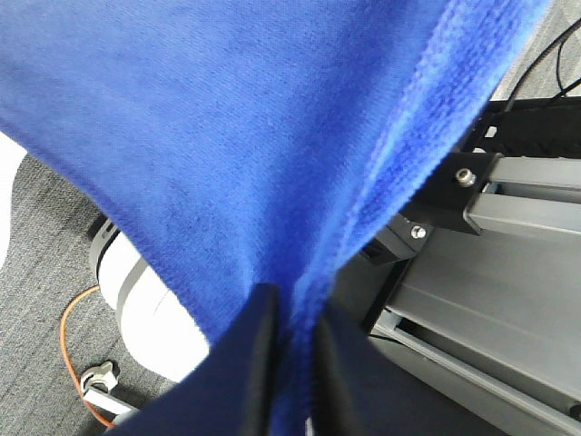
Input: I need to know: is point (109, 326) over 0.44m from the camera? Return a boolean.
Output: True
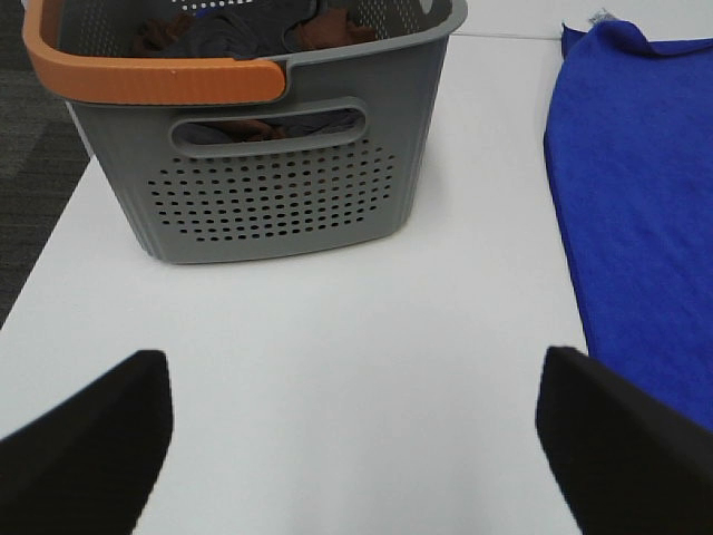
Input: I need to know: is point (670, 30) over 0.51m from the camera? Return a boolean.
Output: True
